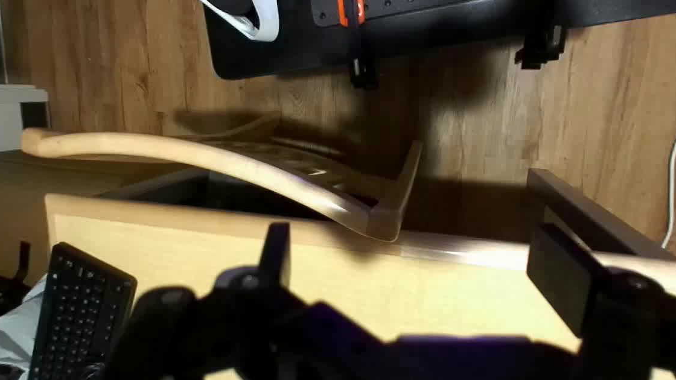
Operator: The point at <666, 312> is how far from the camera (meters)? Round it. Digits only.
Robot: 0.11
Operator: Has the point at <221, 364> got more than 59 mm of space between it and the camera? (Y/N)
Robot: Y.
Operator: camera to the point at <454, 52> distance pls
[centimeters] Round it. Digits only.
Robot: 118
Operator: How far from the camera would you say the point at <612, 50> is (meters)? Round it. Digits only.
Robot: 1.10
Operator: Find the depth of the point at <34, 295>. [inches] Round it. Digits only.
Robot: 29
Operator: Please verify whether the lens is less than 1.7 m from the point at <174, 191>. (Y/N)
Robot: Y.
